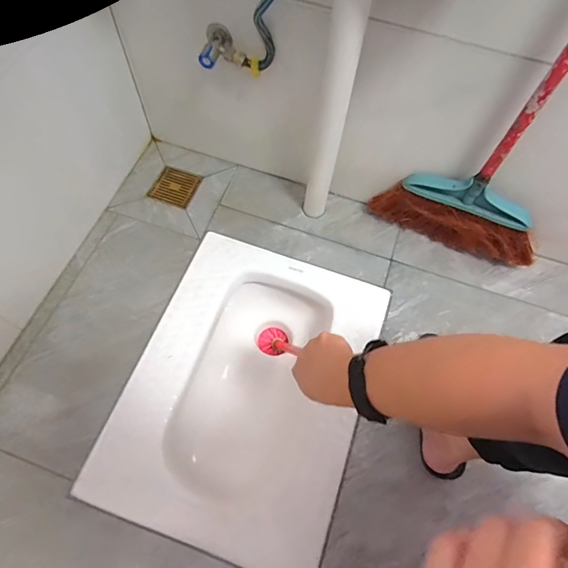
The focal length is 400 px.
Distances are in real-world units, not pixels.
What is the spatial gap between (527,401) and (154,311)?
69.4 centimetres

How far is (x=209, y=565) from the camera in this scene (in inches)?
24.61

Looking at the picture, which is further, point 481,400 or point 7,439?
point 7,439

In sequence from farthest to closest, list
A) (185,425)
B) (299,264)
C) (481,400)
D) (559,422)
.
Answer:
(299,264), (185,425), (481,400), (559,422)

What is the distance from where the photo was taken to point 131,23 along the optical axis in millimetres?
730

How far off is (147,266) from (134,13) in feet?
1.526

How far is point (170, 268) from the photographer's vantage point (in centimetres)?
85.0

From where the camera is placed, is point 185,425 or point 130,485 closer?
point 130,485

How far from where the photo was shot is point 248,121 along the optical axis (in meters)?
0.860

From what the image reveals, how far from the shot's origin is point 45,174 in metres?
0.802

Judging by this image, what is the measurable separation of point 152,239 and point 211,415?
0.395 meters

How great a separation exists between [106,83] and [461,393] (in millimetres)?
914

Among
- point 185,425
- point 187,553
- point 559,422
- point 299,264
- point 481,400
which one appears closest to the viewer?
point 559,422

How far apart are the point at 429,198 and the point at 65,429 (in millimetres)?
798

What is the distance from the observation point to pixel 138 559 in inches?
24.48

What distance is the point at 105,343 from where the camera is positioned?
2.521 ft

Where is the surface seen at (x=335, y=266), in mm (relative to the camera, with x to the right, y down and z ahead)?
(111, -38, 870)

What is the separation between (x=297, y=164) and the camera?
92.2 cm

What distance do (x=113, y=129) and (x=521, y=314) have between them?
3.147 feet

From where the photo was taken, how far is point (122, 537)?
63.5cm

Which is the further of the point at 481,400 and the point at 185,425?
the point at 185,425

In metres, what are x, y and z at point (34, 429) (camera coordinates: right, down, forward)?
(-0.432, 0.251, 0.694)

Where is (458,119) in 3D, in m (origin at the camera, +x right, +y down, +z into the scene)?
(0.293, -0.276, 0.674)
